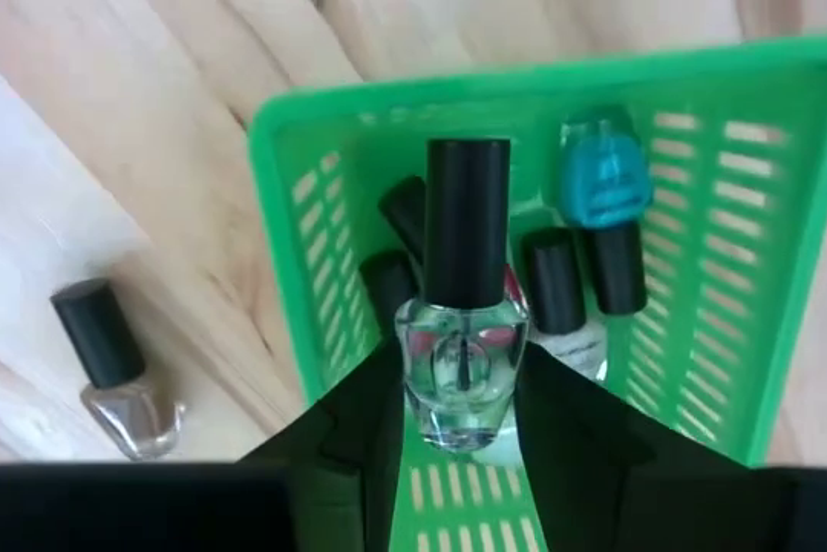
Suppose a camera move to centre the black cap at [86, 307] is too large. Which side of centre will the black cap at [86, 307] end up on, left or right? right
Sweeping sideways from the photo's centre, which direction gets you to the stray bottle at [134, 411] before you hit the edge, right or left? left
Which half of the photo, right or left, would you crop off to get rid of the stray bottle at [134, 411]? left
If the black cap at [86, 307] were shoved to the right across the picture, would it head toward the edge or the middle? the middle
